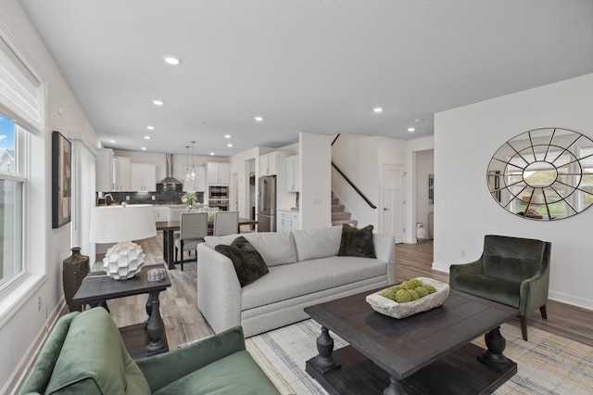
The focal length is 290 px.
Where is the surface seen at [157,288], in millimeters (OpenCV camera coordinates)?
(-1016, 669, 2096)

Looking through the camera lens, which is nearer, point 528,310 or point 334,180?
point 528,310

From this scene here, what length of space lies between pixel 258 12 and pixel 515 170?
11.9 ft

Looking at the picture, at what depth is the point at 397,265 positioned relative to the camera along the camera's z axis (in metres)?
4.91

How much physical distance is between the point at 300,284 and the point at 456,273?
168 cm

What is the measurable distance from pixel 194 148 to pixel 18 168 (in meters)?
6.33

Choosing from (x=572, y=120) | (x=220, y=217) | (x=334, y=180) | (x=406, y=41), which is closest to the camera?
(x=406, y=41)

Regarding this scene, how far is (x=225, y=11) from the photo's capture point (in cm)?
208

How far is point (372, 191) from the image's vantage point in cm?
662

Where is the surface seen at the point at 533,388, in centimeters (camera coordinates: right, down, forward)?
(153, 124, 185)

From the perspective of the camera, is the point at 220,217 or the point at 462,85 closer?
the point at 462,85

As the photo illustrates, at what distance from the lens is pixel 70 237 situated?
12.7 feet

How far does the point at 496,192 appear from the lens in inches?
153

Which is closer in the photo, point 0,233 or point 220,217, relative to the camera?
point 0,233

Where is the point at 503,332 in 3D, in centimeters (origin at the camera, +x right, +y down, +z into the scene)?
(188, 122, 259)

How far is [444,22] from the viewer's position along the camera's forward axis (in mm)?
2193

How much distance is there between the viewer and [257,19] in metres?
2.18

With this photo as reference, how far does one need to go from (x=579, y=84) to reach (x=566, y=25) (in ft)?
4.66

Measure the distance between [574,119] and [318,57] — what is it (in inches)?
120

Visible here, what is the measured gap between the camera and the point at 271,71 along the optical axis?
309cm

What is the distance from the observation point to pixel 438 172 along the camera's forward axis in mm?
4590

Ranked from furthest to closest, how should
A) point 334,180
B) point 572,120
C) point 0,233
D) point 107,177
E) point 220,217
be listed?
point 334,180 → point 107,177 → point 220,217 → point 572,120 → point 0,233

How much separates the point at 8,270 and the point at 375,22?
10.9ft
